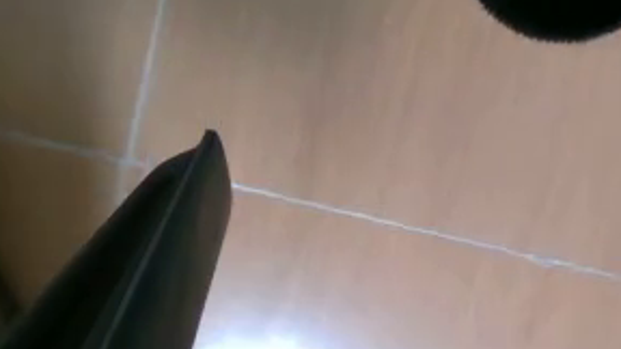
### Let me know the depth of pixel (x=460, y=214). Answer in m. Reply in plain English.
That's 0.662 m.

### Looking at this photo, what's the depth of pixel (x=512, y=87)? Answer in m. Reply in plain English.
It's 0.644 m away.

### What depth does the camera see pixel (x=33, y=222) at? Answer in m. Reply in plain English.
About 0.673 m from the camera.

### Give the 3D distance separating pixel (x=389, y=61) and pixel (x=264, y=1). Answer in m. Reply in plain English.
About 0.122 m, straight-line.

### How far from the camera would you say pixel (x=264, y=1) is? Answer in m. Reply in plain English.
The depth is 0.641 m.

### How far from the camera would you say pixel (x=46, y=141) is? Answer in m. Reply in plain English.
0.663 m.

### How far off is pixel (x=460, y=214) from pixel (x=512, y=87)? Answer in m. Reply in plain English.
Straight line: 0.131 m.

